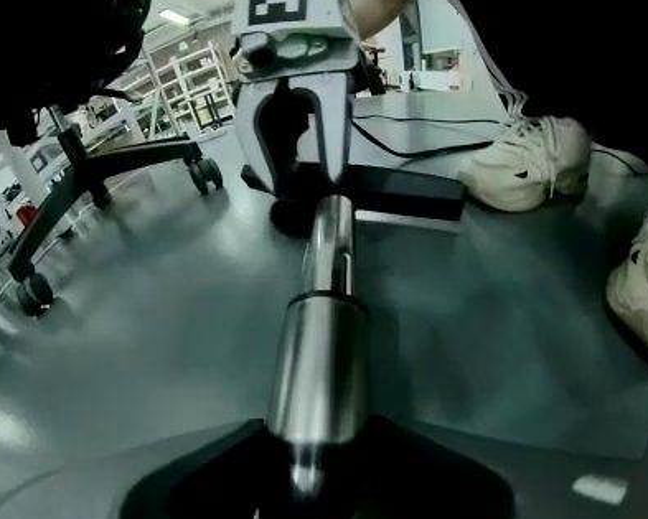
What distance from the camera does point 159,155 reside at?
426 mm

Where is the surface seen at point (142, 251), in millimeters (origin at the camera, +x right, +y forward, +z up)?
(-262, 314, 20)

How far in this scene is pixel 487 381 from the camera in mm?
117

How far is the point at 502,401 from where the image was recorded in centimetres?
10.6

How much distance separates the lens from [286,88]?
0.20m

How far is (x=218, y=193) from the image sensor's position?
419 mm

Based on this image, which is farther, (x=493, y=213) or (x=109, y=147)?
(x=109, y=147)

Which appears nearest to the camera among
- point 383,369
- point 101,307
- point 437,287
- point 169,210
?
point 383,369

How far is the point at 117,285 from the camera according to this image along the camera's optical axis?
0.26 meters

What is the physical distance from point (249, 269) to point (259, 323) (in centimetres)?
6.9

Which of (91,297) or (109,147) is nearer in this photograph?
(91,297)

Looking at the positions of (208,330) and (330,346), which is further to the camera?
(208,330)

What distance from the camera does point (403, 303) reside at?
17.1 cm

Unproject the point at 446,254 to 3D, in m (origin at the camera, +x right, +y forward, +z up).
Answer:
(0.103, 0.203, 0.006)

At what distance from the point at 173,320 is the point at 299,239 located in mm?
143

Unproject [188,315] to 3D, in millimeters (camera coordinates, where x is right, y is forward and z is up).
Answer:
(-117, 195, -46)

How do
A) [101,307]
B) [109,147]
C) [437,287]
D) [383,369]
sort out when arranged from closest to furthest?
[383,369], [437,287], [101,307], [109,147]

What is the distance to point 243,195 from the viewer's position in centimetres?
38.2

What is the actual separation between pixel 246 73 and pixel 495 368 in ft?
0.96

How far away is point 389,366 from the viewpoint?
0.14 metres

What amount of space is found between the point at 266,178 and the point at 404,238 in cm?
13.3

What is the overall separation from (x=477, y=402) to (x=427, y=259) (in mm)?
119

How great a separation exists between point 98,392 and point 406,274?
27.4cm
